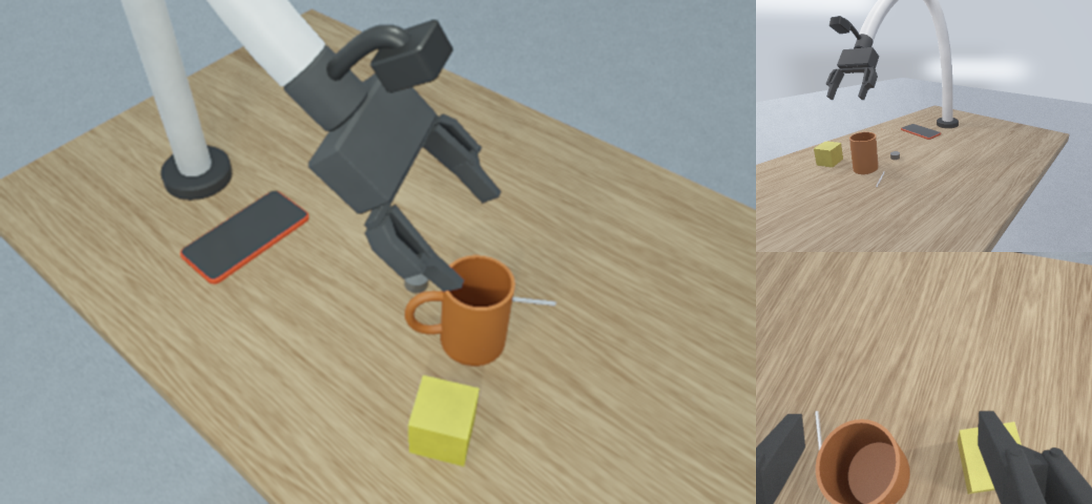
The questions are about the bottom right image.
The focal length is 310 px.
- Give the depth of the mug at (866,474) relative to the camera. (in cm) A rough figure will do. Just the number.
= 33
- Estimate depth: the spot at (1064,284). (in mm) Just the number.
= 413
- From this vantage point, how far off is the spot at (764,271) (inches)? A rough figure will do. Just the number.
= 18
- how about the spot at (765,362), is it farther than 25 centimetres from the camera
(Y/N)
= Y.
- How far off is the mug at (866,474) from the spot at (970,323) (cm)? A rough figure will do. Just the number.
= 22
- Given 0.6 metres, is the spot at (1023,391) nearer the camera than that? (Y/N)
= Y.
